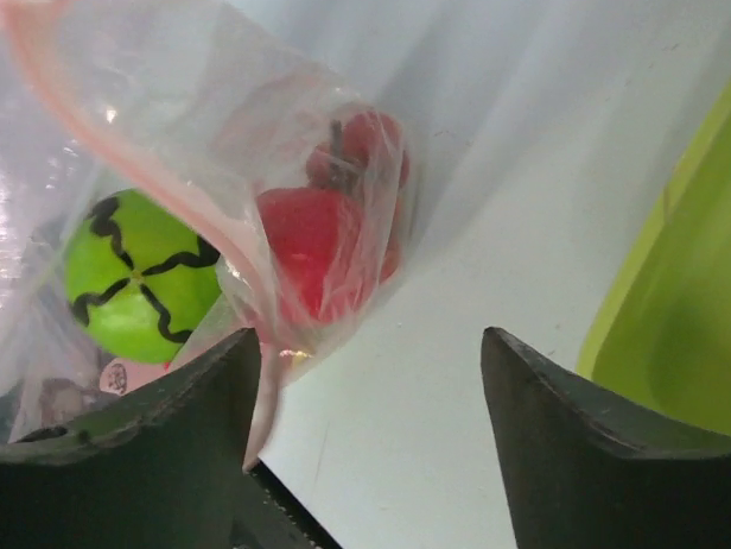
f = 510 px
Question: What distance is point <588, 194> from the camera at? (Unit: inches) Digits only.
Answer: 12.7

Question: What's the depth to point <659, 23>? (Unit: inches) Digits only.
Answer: 12.2

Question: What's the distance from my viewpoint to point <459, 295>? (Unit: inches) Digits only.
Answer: 14.2

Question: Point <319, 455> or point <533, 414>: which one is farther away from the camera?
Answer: point <319, 455>

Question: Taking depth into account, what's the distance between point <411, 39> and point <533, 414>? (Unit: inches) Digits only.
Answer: 14.6

